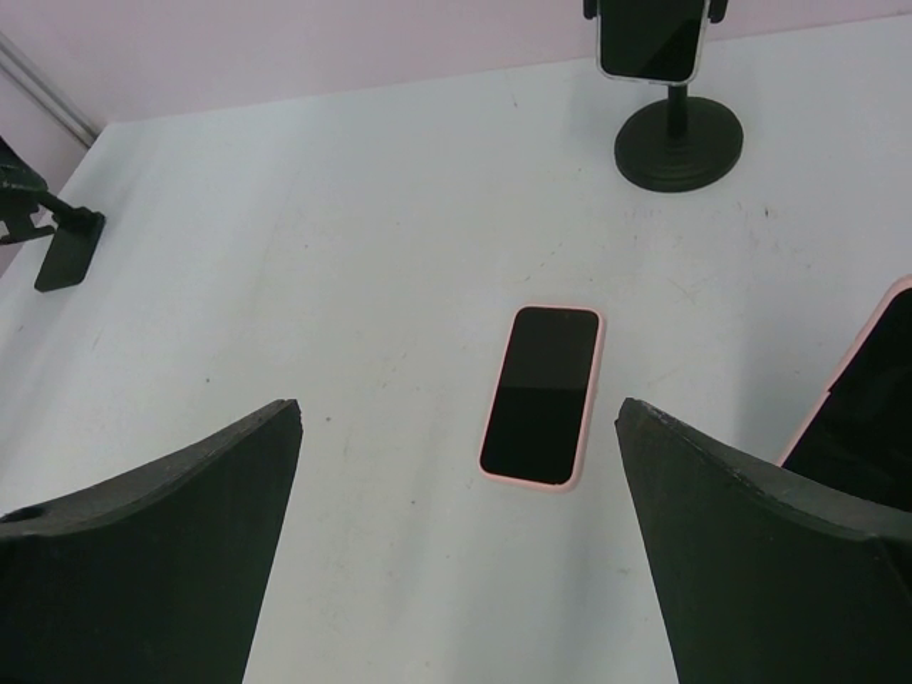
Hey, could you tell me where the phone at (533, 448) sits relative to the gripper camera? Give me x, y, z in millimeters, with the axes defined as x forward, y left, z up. (407, -52, -74)
